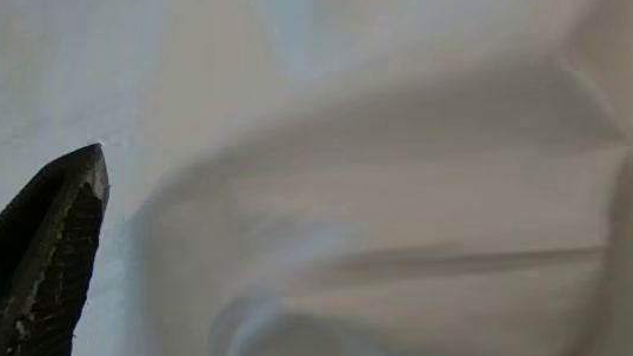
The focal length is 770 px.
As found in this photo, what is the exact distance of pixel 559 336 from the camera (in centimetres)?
11.4

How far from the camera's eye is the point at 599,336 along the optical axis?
11.5cm

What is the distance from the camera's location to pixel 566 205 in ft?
0.38

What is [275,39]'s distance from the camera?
132 millimetres

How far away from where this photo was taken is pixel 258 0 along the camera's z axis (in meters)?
0.14

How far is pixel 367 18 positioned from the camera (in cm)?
12.4
